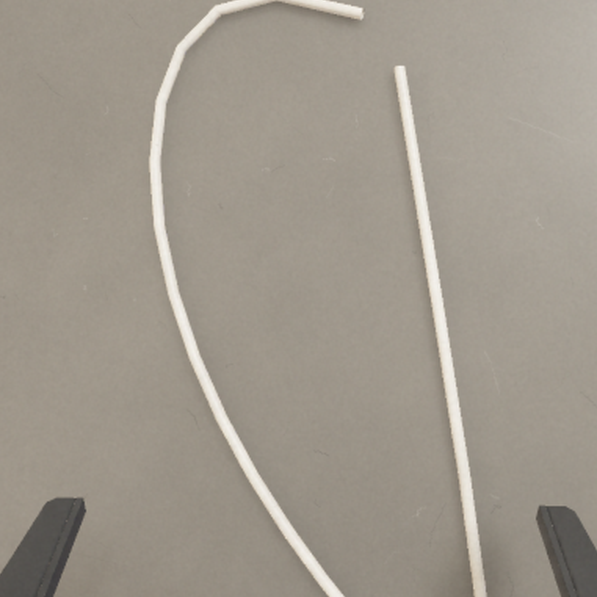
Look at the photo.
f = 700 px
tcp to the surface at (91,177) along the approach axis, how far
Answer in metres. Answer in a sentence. The remaining forward travel before the fingers are even with the surface at (91,177) is 0.091 m.
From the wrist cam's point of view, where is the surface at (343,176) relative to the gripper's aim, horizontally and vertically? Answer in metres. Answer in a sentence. Centering the claw on the surface at (343,176) means moving it 0.008 m to the right and 0.043 m up.
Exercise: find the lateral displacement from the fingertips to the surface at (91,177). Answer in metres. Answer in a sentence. The lateral offset of the surface at (91,177) from the gripper fingertips is 0.066 m to the left.
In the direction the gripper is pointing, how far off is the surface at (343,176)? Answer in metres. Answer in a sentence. In the pointing direction, the distance still to close between the jaws and the surface at (343,176) is 0.078 m.
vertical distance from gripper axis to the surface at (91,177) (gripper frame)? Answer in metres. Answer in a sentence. Aligning the fingers with the surface at (91,177), as seen in the wrist camera, takes a vertical move of 0.037 m up.
